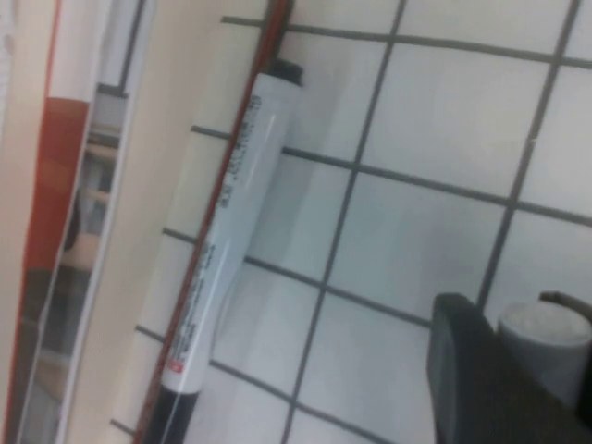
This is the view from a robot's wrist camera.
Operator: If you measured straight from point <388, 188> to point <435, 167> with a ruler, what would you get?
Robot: 0.017 meters.
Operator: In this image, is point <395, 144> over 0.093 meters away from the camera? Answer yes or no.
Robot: Yes.
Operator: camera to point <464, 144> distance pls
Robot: 0.179 meters.
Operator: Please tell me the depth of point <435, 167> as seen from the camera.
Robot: 0.183 meters.
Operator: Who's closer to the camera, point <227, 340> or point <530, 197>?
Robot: Point <530, 197>.
